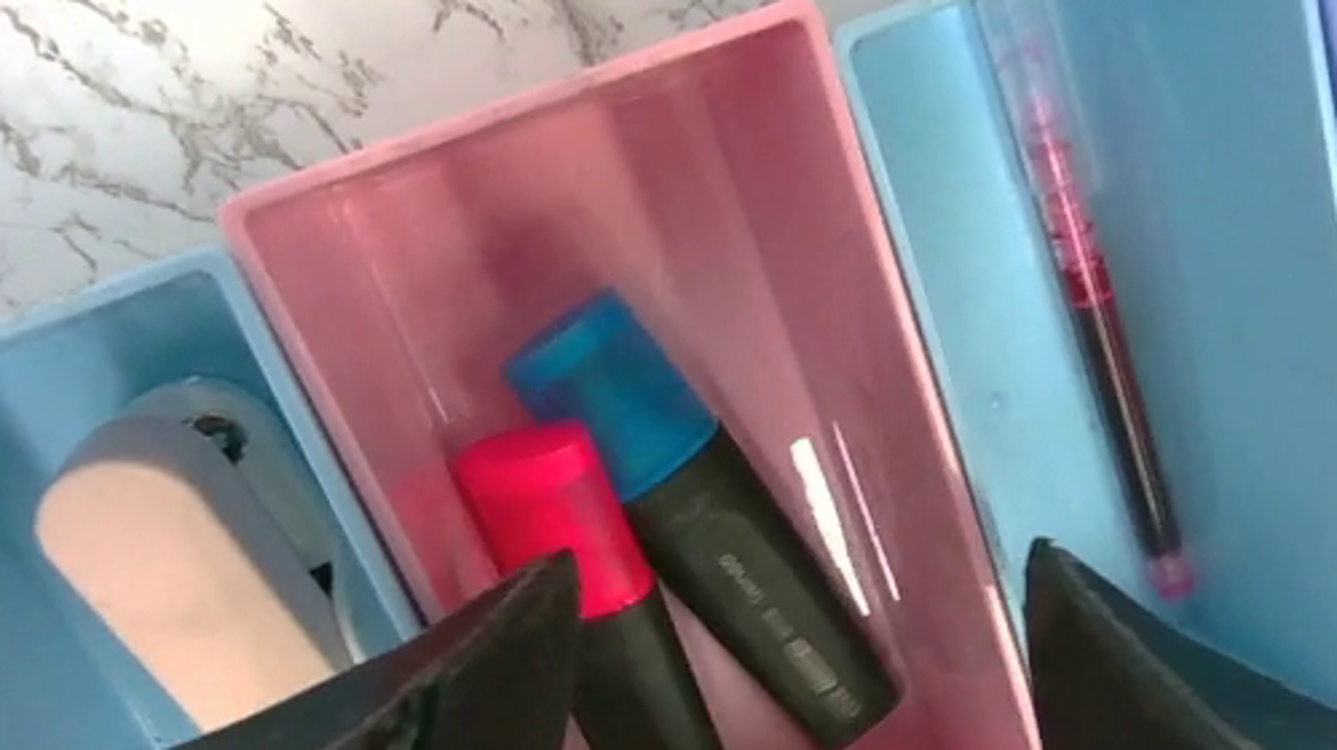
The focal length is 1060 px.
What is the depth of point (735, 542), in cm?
19.7
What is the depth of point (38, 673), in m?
0.17
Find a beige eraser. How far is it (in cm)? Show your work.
Pixel: (154, 526)
Edge pixels: (118, 638), (264, 509)
Apparent size = sqrt((264 - 118)^2 + (638 - 509)^2) = 195 px
Actual size ≈ 2.7 cm
Depth = focal length * actual size / apparent size = 1060 * 2.7 / 195 = 14.7 cm
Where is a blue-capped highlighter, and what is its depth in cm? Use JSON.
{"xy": [719, 539], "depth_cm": 19.6}
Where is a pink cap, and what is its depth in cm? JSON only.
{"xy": [534, 486], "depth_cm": 17.3}
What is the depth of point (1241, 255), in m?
0.19
